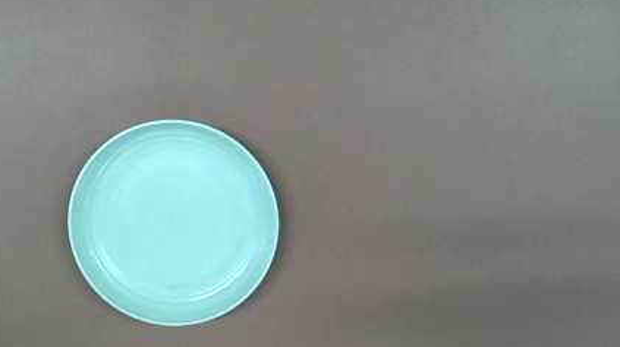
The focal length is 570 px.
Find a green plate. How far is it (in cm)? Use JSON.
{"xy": [175, 223], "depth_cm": 55.7}
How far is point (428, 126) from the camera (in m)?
0.55
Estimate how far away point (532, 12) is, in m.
0.53
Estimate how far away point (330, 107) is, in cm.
54.6
